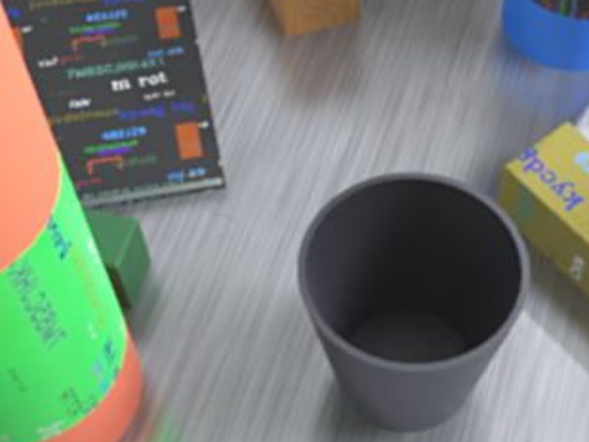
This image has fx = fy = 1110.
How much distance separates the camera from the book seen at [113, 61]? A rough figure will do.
601 millimeters
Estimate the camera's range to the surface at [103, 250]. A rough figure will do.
504 millimeters
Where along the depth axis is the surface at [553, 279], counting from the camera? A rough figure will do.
528 millimeters
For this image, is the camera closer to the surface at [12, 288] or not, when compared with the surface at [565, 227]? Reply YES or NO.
YES
